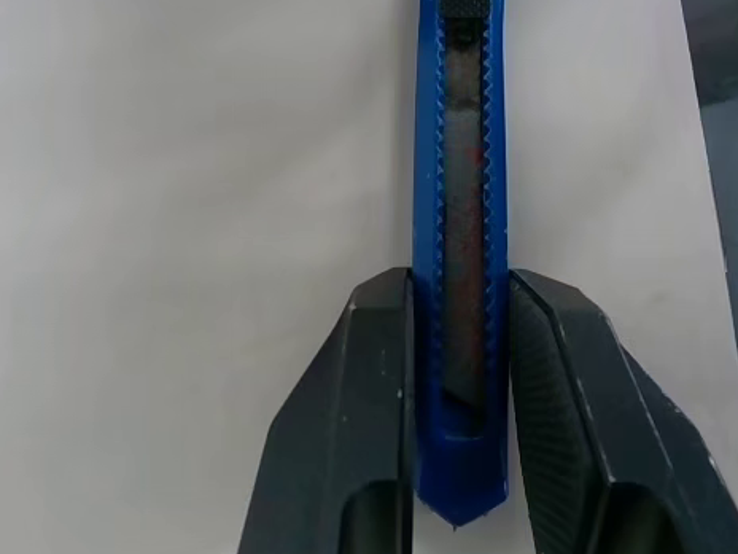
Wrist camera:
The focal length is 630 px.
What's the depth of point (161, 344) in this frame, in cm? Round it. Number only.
10

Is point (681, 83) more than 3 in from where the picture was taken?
Yep

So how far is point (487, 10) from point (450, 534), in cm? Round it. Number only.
8

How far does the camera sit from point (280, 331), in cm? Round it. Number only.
10

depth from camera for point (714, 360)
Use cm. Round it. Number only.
10

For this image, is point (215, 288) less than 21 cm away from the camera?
Yep

